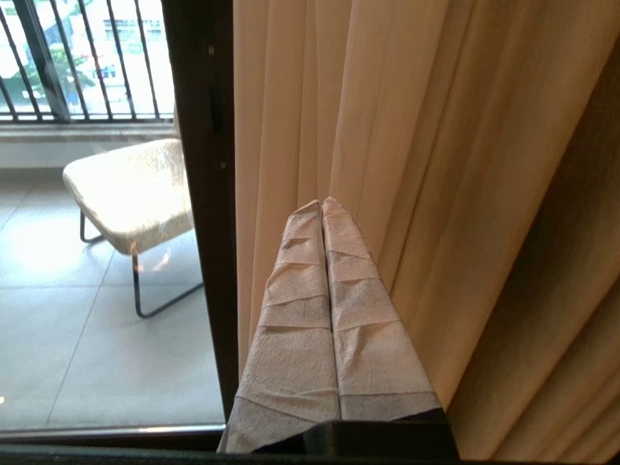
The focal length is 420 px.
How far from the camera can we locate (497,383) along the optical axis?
49.7cm

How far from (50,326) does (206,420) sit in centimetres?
71.3

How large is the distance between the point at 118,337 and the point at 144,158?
69.3cm

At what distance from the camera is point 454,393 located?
0.57 meters

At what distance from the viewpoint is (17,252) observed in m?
1.74

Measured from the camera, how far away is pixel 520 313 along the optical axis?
43.7 cm

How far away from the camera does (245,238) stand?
1.790 ft

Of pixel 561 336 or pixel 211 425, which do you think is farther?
pixel 211 425

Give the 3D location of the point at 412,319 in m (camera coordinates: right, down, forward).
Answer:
(0.133, 0.113, 0.547)

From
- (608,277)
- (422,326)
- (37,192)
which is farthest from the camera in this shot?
(37,192)

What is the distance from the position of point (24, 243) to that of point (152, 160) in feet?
2.43

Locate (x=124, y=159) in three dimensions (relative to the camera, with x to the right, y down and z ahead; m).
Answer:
(-0.730, -0.289, 1.623)

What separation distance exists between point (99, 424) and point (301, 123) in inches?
48.16

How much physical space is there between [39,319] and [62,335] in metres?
0.14

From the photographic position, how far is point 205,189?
69.5 cm

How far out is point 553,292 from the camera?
398mm

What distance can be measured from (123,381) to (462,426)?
1.12m

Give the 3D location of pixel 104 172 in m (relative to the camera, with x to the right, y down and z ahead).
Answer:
(-0.778, -0.229, 1.554)

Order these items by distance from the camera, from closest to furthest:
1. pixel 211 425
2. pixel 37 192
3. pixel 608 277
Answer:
pixel 608 277, pixel 211 425, pixel 37 192

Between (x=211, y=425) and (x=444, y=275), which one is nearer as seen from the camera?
(x=444, y=275)

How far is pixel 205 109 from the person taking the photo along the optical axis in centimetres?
61.4

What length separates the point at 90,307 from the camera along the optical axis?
154.0 cm
